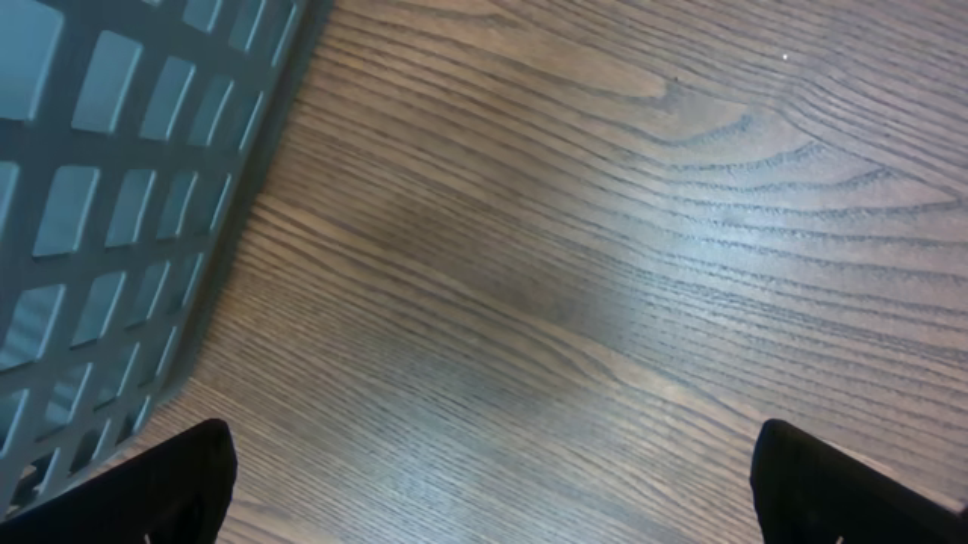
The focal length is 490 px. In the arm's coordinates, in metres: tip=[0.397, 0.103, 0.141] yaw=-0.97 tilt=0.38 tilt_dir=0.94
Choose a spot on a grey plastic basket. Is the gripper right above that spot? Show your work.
Grey plastic basket: pixel (148, 83)
Spot straight below the gripper: (524, 314)
Gap right in the image ≈ -0.104 m
Gap up in the image ≈ 0.083 m
Image right, in the arm's axes = (cos(yaw), sin(yaw)) = (cos(-0.97), sin(-0.97)) = (0.565, -0.825)
Image up, in the arm's axes = (-sin(yaw), cos(yaw)) = (0.825, 0.565)
Move = gap right × image right + gap up × image up = -0.104 × (0.565, -0.825) + 0.083 × (0.825, 0.565) = (0.010, 0.133) m
Target = tip + move = (0.397, 0.103) + (0.010, 0.133) = (0.407, 0.236) m
Length of the move = √(0.010² + 0.133²) = 0.133 m
Lined up (within 0.02 m)? 0.133 ≥ 0.02, so no
